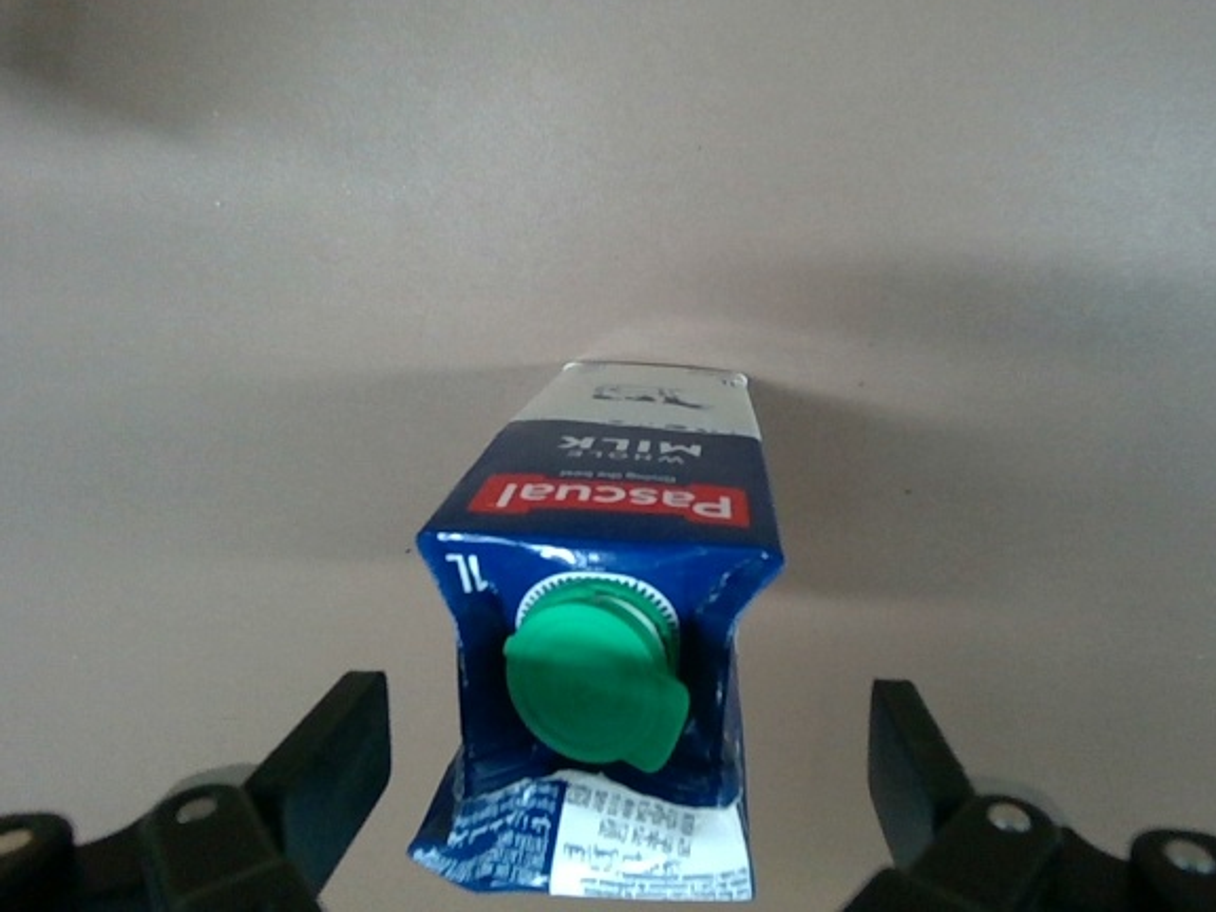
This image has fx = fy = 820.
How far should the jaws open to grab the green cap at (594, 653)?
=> roughly 31 mm
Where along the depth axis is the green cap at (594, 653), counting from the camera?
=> roughly 146 mm
